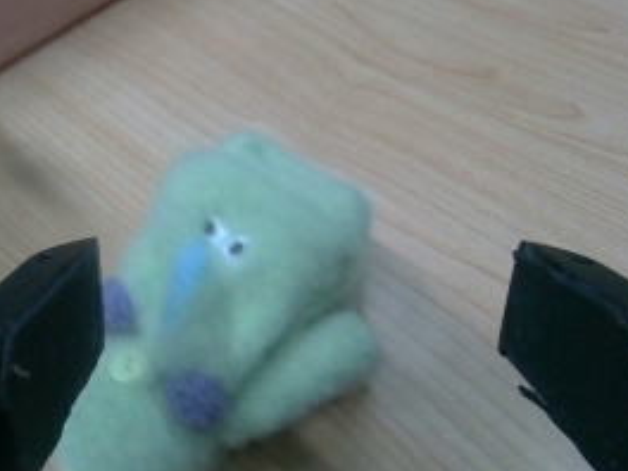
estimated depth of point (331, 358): 14.6 cm
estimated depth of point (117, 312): 14.2 cm
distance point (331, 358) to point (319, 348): 0.4 cm
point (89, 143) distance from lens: 23.2 cm
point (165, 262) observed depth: 14.5 cm
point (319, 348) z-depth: 14.6 cm
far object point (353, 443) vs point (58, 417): point (353, 443)
